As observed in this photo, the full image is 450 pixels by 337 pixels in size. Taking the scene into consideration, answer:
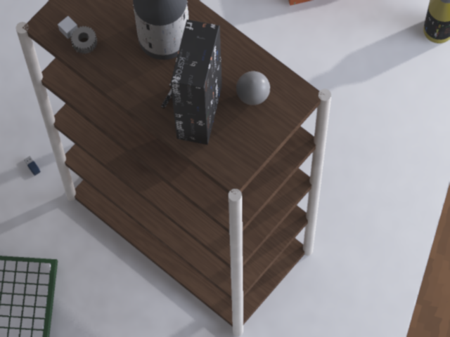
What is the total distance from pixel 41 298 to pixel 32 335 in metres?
0.063

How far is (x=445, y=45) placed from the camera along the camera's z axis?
2.822 m

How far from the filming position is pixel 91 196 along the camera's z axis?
8.904 feet

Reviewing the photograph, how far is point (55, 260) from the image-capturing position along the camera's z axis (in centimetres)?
267.6

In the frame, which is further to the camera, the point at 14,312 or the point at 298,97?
the point at 14,312

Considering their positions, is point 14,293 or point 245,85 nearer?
point 245,85

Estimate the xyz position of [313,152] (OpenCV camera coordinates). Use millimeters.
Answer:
(122, -22, 2272)

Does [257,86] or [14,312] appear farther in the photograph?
[14,312]

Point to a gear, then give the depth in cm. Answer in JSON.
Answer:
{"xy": [81, 35], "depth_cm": 211.6}

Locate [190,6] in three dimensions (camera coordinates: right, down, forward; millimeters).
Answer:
(-45, -212, 2140)

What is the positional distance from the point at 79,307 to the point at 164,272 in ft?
0.490

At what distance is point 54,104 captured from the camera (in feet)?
9.158

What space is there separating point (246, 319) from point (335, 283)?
160 mm

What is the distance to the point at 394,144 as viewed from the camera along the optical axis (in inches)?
108.54

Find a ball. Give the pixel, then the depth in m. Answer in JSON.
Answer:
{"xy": [252, 88], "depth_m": 2.052}

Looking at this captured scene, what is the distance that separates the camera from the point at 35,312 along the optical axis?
8.667 feet

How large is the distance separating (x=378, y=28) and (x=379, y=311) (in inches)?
20.03

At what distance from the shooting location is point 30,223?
2715mm

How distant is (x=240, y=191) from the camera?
2047 mm
